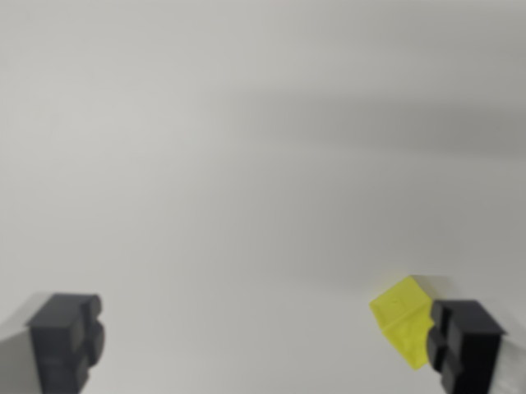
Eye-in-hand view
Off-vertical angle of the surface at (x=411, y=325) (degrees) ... 89
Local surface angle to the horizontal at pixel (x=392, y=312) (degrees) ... 89
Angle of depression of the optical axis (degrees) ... 77
